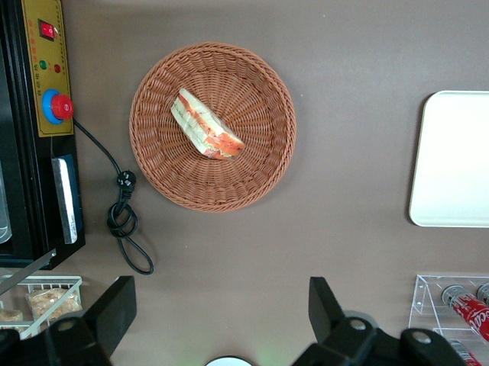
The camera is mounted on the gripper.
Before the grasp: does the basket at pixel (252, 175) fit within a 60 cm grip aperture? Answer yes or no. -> Yes.
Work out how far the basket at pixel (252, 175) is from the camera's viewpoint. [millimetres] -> I'd say 574 mm.
